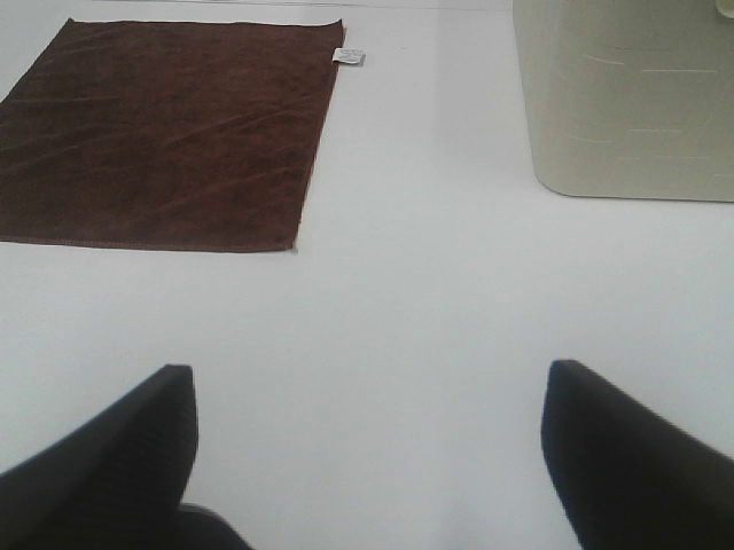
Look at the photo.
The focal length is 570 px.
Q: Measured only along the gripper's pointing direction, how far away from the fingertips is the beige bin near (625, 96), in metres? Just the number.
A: 0.294
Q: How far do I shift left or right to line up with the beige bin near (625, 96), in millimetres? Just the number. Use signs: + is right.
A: +178
